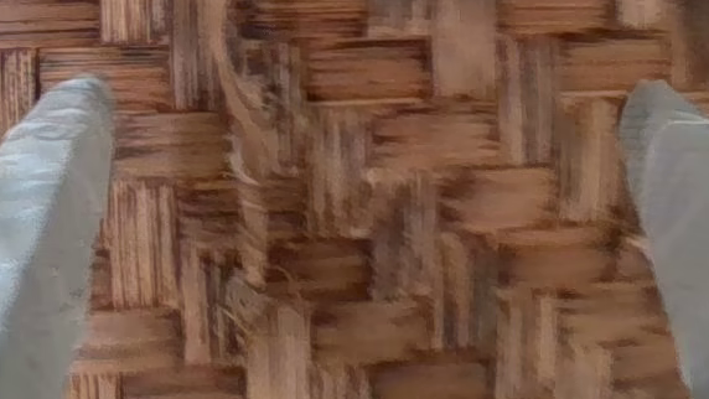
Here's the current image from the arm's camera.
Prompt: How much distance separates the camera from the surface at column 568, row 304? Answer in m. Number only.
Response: 0.178

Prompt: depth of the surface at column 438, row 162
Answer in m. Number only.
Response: 0.168

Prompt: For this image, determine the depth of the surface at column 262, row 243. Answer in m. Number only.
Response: 0.169

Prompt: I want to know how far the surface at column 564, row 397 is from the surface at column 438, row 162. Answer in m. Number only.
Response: 0.060

